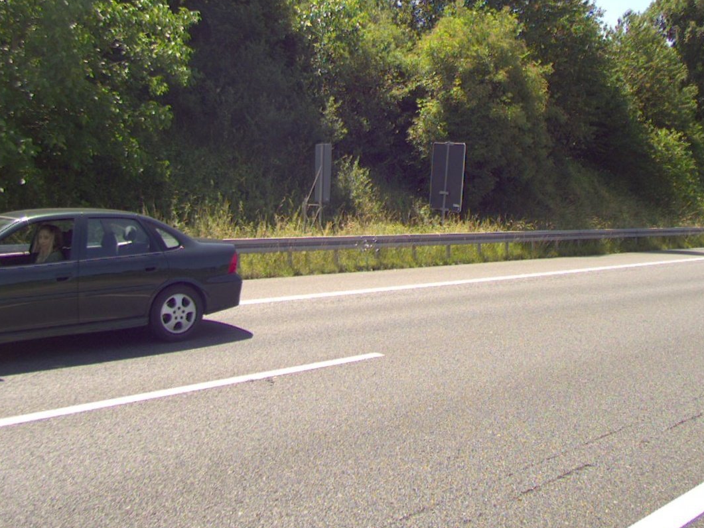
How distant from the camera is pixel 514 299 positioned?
416 inches

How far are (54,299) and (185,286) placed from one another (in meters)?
1.37

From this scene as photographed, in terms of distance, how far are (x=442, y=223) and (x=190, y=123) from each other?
30.1 ft

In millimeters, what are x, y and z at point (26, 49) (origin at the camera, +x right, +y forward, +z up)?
(-7229, 14238, 4583)

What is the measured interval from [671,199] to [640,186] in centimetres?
212

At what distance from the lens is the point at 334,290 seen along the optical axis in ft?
38.5

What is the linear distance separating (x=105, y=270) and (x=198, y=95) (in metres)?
17.6

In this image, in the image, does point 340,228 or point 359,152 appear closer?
point 340,228

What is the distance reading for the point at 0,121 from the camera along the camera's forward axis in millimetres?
14064

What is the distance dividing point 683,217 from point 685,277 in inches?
821

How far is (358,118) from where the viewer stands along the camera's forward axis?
24.2 metres

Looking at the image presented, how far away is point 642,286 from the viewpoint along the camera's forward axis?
12741 mm

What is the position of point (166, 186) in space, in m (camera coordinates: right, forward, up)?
(-4.98, 17.59, 2.02)

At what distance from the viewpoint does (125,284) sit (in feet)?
22.2

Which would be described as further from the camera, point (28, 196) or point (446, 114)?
point (446, 114)

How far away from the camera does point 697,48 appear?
158 ft

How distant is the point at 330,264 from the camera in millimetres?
15677

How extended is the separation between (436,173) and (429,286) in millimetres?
8911

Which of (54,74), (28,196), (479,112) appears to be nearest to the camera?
(54,74)

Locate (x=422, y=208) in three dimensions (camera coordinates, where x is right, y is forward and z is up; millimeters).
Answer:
(2458, 22959, 1861)

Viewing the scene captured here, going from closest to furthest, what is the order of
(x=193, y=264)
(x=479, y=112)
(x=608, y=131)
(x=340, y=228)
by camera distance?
(x=193, y=264)
(x=340, y=228)
(x=479, y=112)
(x=608, y=131)

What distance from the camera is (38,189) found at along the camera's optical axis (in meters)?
15.3

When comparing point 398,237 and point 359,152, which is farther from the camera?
point 359,152
